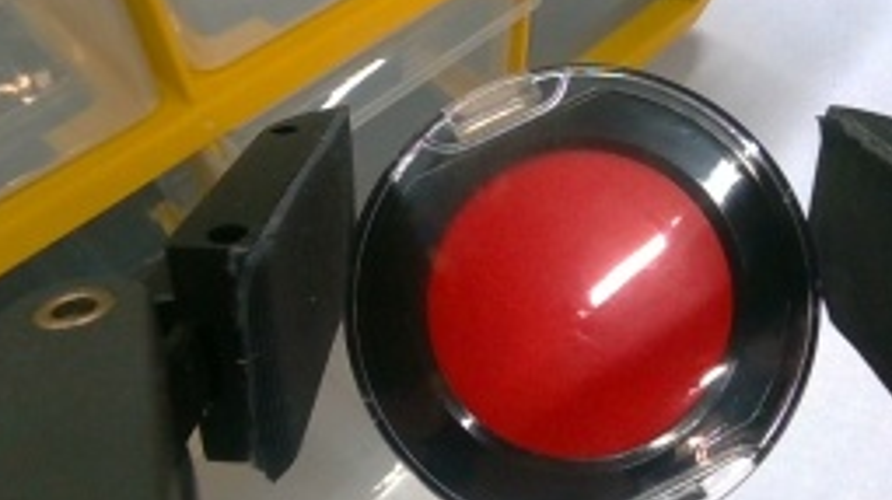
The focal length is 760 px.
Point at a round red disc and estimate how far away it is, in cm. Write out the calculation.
Position in the image: (578, 288)
Edges: (580, 152), (580, 459)
Size in the image = 459 − 152 = 307 px
True size ≈ 3.6 cm
Distance from the camera = focal length × true size / size in the image = 760 × 3.6 / 307 = 8.9 cm
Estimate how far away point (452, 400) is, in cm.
8.6
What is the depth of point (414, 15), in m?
0.213
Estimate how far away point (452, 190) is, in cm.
8.9
